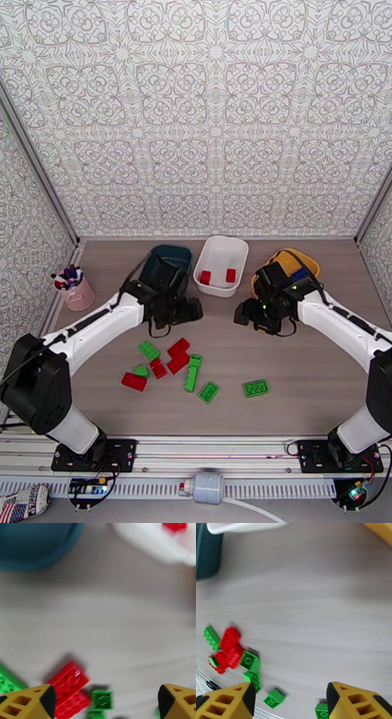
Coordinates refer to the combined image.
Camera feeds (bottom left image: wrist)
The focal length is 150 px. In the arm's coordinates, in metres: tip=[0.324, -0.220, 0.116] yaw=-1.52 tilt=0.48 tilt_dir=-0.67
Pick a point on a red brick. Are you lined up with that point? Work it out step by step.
Red brick: at (68, 683)
Spot straight below the gripper: (77, 652)
Offset right in the image ≈ -0.017 m
Offset up in the image ≈ -0.035 m
Image right, in the arm's axes = (cos(yaw), sin(yaw)) = (cos(-1.52), sin(-1.52)) = (0.051, -0.999)
Image up, in the arm's axes = (-sin(yaw), cos(yaw)) = (0.999, 0.051)
Move = offset right · image right + offset up · image up = -0.017 · (0.051, -0.999) + (-0.035) · (0.999, 0.051) = (-0.036, 0.015) m
Goal = tip + move = (0.324, -0.220) + (-0.036, 0.015) = (0.288, -0.205) m
Distance to move = √((-0.036)² + 0.015²) = 0.039 m
Lined up (within 0.02 m)? 0.039 ≥ 0.02, so no
